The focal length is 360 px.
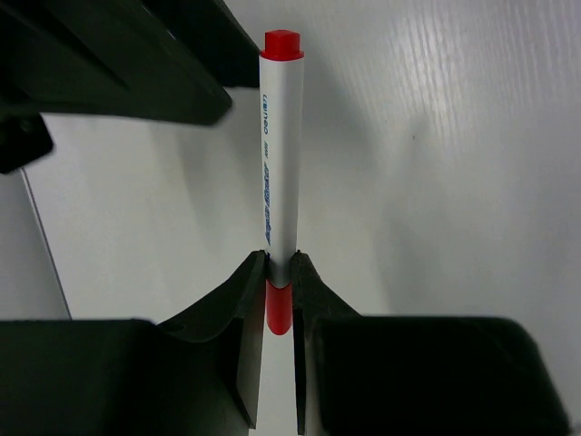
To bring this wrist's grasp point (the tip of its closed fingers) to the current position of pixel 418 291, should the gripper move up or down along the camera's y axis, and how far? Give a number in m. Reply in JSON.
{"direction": "down", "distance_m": 0.034}

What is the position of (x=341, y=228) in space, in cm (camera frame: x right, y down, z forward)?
(3.7, 0.8, 27.6)

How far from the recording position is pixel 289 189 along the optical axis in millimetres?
115

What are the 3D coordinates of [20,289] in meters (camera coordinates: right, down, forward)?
(-0.397, 0.103, 0.511)

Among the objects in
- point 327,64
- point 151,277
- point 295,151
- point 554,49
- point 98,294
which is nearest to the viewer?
point 295,151

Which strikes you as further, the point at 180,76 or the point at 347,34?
the point at 347,34

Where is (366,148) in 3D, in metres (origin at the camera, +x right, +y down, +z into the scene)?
(0.052, -0.050, 0.255)

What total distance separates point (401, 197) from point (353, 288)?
82 millimetres

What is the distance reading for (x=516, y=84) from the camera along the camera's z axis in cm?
20.7

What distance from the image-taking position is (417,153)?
0.240 metres

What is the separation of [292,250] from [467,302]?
16.9 centimetres

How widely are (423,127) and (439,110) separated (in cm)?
1.4

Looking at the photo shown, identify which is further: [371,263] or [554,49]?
[371,263]

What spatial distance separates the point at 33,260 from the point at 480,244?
59.6 cm

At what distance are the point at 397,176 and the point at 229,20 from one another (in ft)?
0.491

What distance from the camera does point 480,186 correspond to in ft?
0.741

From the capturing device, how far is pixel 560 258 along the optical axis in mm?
213

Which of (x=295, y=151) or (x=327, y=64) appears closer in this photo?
(x=295, y=151)

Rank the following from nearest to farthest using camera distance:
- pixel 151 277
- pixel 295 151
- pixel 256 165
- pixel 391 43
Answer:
pixel 295 151
pixel 391 43
pixel 256 165
pixel 151 277

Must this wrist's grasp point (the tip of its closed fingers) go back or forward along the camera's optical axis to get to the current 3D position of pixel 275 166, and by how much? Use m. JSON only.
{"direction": "back", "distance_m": 0.041}

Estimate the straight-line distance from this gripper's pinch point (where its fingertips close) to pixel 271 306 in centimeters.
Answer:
1.9

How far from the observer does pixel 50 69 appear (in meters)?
0.123

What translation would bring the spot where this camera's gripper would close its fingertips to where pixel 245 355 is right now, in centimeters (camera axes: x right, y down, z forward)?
(-0.5, 1.4, -6.6)

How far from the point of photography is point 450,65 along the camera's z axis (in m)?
0.220

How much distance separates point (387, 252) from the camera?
26.3cm

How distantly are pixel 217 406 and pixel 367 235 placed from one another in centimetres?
21.6

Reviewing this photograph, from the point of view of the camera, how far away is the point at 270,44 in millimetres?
88
